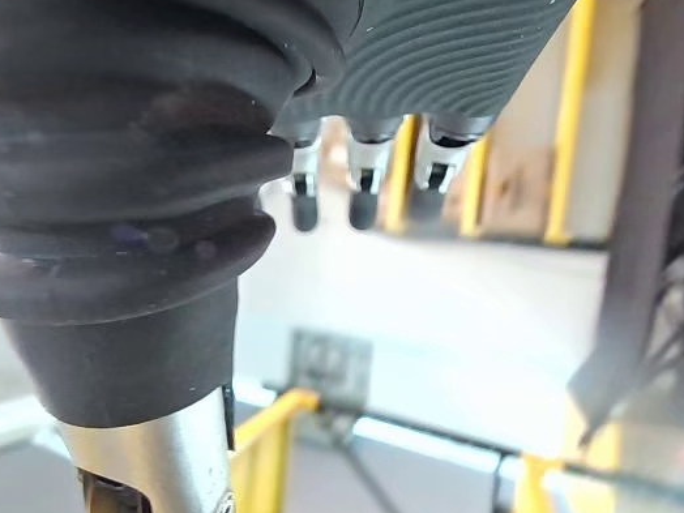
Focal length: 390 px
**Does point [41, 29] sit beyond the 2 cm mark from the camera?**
yes

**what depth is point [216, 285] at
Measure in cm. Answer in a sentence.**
The depth of point [216, 285] is 6.6 cm.

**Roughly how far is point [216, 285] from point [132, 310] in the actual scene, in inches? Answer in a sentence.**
The distance from point [216, 285] to point [132, 310] is 0.5 in.

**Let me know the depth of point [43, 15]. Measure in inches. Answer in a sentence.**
Point [43, 15] is at a depth of 1.6 in.

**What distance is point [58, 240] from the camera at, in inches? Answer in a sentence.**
The distance between the lens and point [58, 240] is 2.1 in.

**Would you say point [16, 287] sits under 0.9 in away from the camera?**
no

